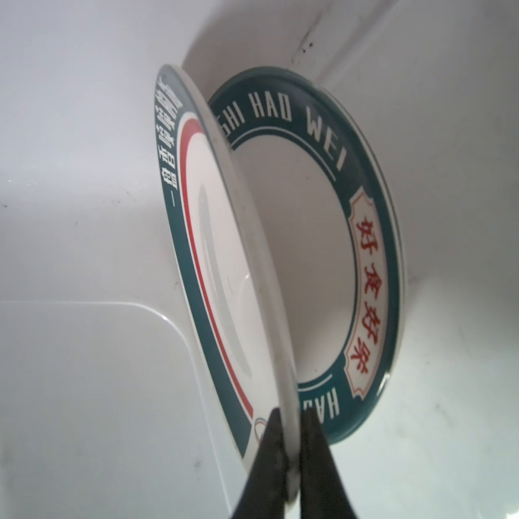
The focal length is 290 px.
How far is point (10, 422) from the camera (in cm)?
15.8
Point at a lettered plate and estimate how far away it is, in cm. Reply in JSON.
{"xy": [302, 155], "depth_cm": 12.0}
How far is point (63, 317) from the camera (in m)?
0.182
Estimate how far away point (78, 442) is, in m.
0.172
